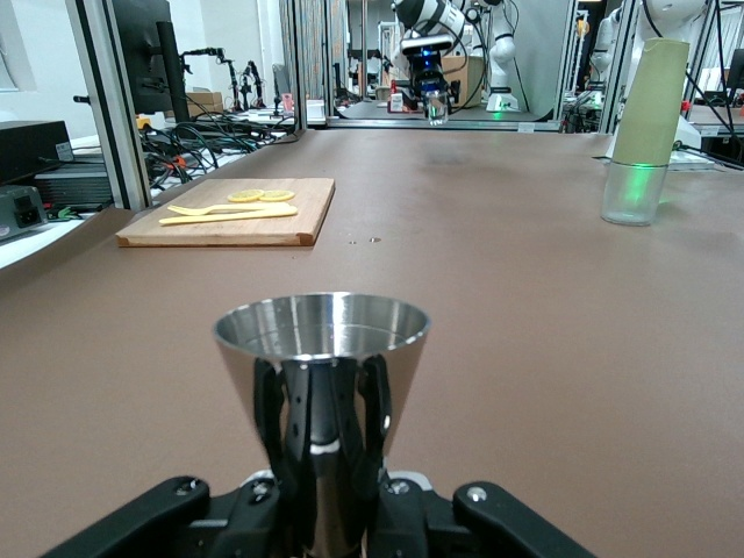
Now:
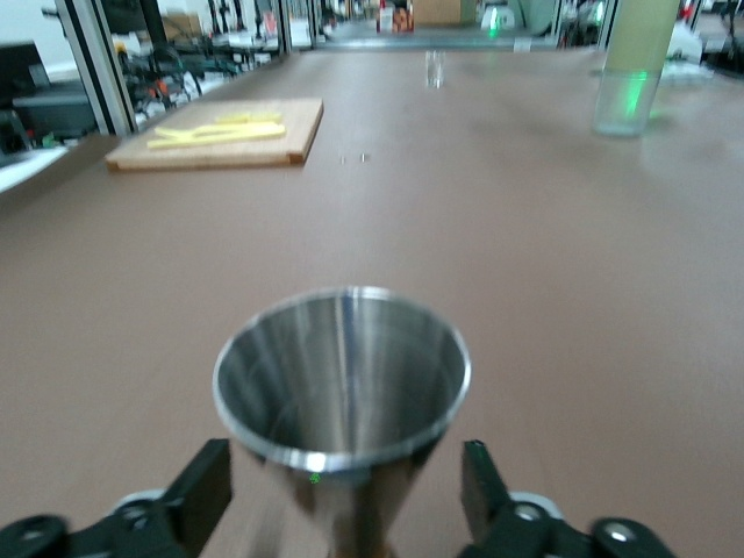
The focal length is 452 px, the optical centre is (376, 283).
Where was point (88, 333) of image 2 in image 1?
[72, 434]
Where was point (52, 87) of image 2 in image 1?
[75, 163]
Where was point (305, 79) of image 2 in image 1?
[318, 157]
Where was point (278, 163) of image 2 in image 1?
[287, 243]
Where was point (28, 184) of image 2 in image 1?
[37, 258]
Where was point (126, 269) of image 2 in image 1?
[122, 357]
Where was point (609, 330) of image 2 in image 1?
[640, 450]
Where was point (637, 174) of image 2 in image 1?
[651, 265]
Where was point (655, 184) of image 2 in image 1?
[670, 276]
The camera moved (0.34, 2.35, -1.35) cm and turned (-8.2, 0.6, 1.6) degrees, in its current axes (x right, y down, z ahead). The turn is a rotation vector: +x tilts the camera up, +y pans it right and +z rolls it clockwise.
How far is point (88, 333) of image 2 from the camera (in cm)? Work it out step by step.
In image 1: (72, 434)
Lens distortion: small
Corrected for the turn = (72, 434) rotated by (8.2, -0.6, -1.6) degrees = (80, 374)
Disparity in y = 374 − 333 = 41 px
Pixels from centre = 374 − 283 = 91 px
Depth = (focal length × move down − pixels from centre × move ahead) / disparity = (452 × 2.35 − 91 × (-1.35)) / 41 = (1062.2 − (-122.85)) / 41 = 1185.05 / 41 = 28.9 cm
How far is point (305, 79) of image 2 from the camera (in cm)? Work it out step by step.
In image 1: (318, 157)
Lens distortion: small
Corrected for the turn = (318, 157) rotated by (8.2, -0.6, -1.6) degrees = (305, 85)
Disparity in y = 85 − 79 = 6 px, too small to triangulate
Depth ≈ 112.3 cm
